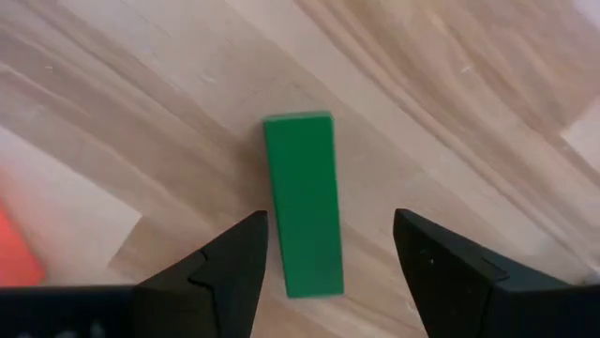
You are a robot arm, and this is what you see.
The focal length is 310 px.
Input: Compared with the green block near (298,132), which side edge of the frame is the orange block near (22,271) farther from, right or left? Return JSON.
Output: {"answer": "right"}
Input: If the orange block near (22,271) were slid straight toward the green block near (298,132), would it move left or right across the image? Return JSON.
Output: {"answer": "right"}
